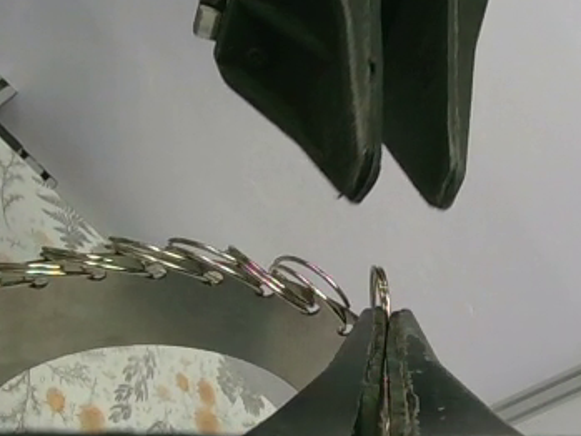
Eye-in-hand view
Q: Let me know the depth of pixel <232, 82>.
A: 195mm
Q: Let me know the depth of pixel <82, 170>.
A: 785mm
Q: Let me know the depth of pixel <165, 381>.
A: 702mm
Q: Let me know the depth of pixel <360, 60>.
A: 154mm
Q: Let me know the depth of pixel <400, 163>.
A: 179mm
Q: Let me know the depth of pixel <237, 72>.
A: 196mm
